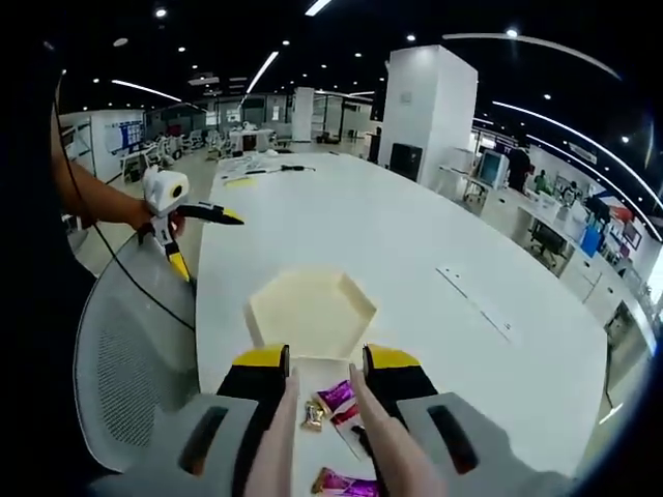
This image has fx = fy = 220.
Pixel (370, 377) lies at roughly 7.7 cm from the camera.
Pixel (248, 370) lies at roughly 7.6 cm from the camera.
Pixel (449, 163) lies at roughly 244.0 cm from the camera.
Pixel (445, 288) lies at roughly 47.1 cm from the camera.
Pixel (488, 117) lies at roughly 396.6 cm from the camera.
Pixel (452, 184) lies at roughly 262.5 cm from the camera.
